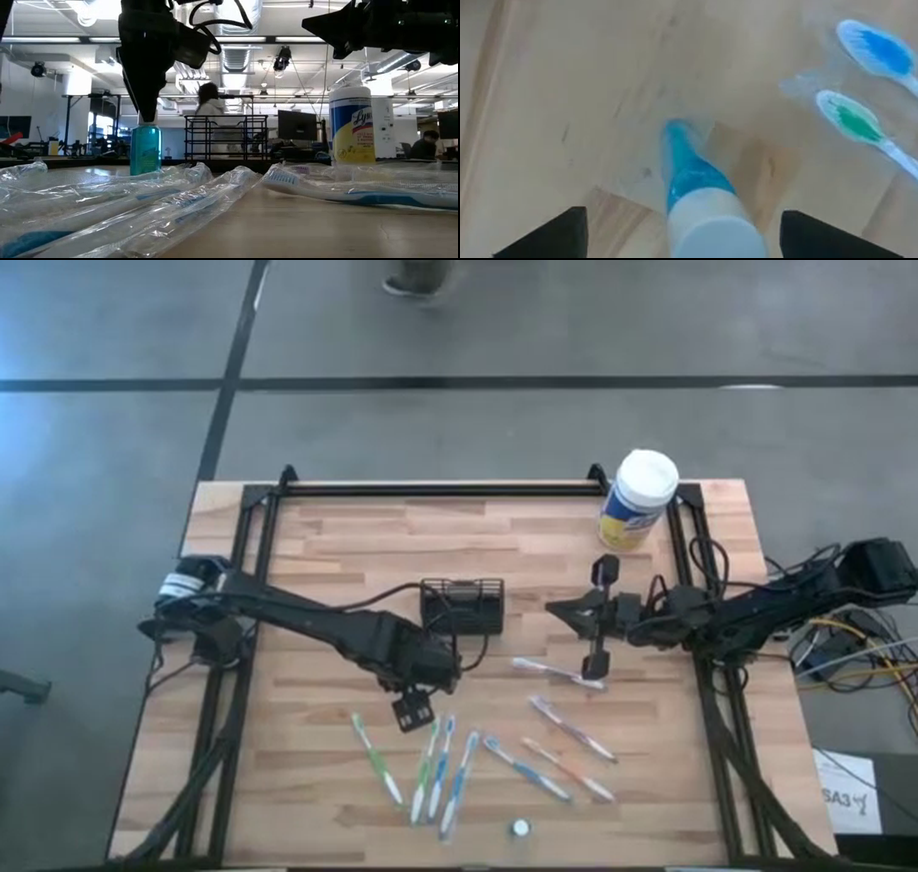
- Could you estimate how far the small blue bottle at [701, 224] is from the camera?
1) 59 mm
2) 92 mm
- 2)
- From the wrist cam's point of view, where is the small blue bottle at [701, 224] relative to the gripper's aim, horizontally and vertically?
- right: 2 mm, up: 9 mm
